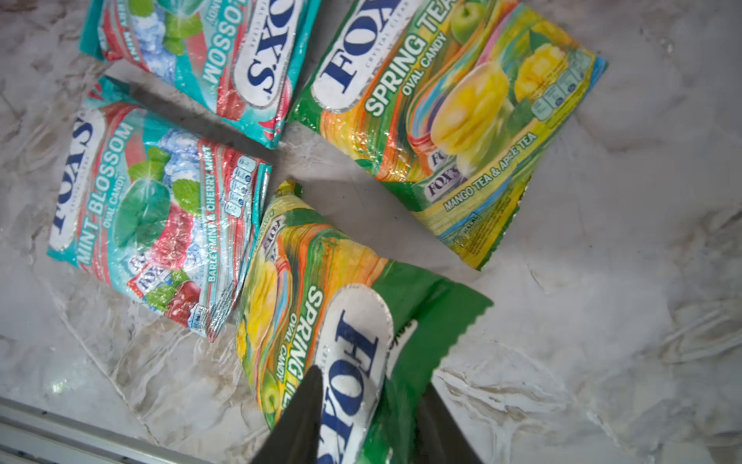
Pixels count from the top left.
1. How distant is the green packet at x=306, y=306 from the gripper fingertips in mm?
~37 mm.
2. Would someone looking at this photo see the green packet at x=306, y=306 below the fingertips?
No.
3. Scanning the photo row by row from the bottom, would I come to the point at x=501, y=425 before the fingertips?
Yes.
